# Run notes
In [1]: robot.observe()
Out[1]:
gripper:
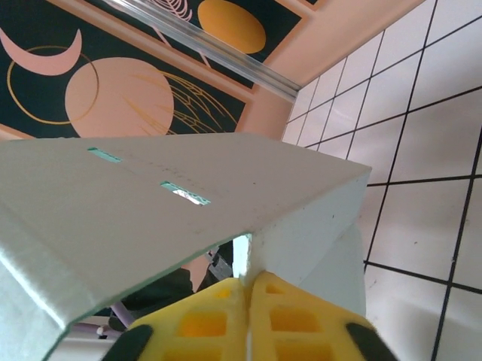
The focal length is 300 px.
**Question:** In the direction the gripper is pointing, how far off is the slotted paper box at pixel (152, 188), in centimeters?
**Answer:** 2.6 cm

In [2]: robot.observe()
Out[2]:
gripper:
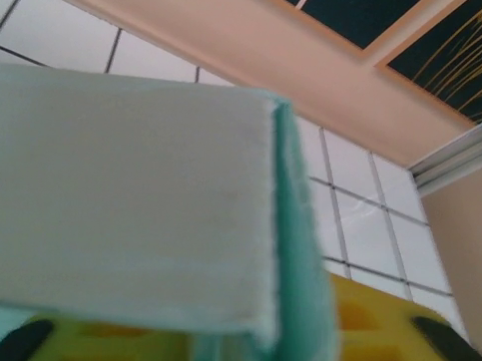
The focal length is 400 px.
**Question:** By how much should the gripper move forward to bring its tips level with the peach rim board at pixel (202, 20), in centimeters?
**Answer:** 40.8 cm

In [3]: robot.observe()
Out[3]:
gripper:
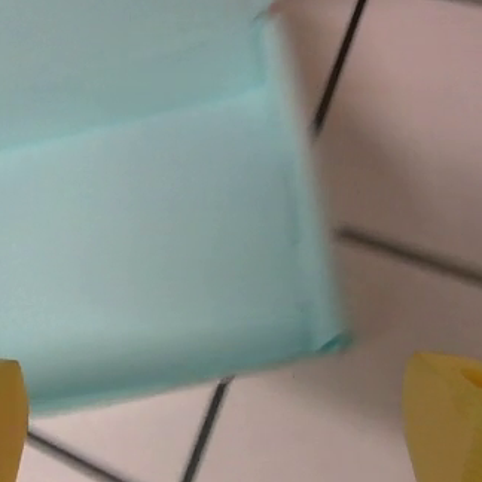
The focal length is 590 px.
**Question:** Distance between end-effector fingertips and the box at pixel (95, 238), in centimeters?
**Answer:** 12.8 cm

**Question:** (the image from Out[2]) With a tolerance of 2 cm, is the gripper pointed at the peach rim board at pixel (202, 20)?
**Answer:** no

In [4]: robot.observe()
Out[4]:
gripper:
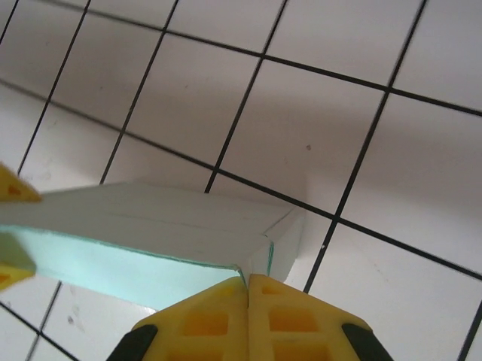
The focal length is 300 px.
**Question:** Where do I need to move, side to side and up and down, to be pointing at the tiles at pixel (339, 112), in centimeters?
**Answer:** right: 7.0 cm / up: 2.1 cm

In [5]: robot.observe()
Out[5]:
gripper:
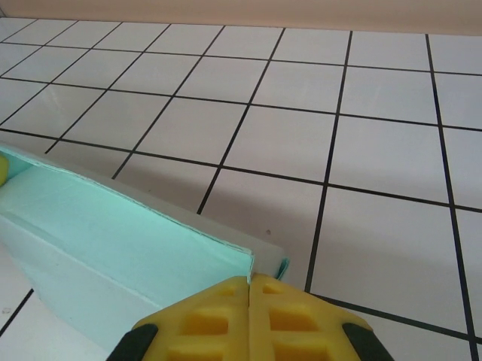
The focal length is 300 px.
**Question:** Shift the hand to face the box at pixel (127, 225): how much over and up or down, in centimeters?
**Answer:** left: 4.9 cm / up: 0.3 cm

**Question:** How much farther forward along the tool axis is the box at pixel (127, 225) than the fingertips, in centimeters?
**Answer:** 3.3 cm

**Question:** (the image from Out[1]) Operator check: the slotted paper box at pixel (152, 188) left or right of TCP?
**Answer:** left

